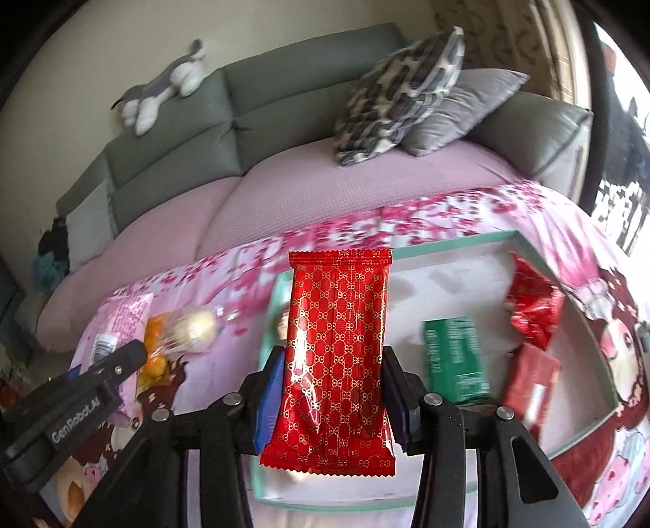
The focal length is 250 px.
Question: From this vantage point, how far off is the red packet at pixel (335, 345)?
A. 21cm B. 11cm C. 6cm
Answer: B

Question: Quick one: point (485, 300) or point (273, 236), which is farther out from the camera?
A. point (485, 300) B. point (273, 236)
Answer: B

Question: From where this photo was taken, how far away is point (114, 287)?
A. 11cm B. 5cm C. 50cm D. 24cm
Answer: C

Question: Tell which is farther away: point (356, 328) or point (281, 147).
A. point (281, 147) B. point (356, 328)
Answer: A

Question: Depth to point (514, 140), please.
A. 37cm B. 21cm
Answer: A

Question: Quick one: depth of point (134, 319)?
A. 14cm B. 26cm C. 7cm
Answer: A

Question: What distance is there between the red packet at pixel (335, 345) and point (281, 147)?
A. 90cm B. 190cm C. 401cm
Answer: A

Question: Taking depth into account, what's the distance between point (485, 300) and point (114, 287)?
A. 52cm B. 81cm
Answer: B

